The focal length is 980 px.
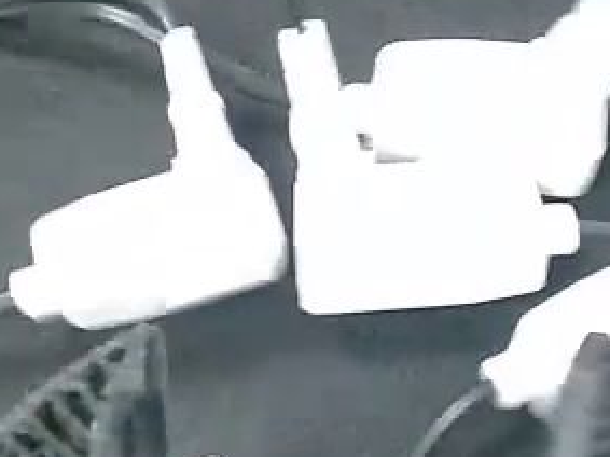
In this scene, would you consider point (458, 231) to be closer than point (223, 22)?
Yes

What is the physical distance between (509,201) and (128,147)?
97mm

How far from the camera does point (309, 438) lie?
20.5cm

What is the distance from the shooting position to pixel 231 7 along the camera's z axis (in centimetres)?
25.8

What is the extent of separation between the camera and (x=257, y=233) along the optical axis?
195mm

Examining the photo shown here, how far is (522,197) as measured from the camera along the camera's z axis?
0.20m

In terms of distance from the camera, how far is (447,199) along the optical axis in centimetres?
19.7

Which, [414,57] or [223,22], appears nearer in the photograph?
[414,57]

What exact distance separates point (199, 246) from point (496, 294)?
6.1cm

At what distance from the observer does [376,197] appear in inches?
7.72

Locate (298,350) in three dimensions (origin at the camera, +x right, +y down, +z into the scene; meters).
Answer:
(-0.001, 0.027, 0.214)

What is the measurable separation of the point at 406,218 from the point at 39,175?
0.322 feet

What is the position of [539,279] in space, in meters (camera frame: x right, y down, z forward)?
(0.047, 0.010, 0.199)

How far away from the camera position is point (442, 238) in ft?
0.64

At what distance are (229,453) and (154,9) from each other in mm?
120

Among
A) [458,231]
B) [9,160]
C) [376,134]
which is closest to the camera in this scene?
[458,231]

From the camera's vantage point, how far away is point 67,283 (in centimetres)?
19.7

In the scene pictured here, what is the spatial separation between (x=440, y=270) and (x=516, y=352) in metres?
0.02

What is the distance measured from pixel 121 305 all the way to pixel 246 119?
0.211ft

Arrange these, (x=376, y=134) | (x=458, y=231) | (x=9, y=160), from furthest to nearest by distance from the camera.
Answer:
(x=9, y=160), (x=376, y=134), (x=458, y=231)

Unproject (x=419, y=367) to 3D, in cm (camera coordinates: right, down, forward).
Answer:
(2.4, 3.0, 20.9)

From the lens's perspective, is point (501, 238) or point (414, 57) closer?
point (501, 238)

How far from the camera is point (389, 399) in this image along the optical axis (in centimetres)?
20.7
